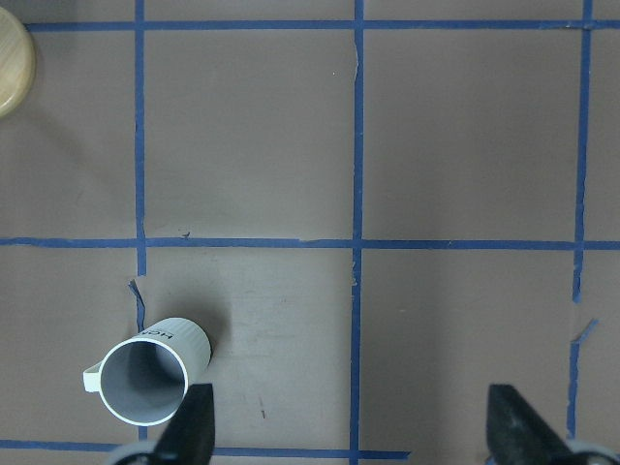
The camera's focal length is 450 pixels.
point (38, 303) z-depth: 512 millimetres
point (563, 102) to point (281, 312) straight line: 383 millimetres
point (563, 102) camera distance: 484 millimetres
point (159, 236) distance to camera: 504 millimetres
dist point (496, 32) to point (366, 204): 231 millimetres
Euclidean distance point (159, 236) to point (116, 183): 76 millimetres
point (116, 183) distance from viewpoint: 502 millimetres
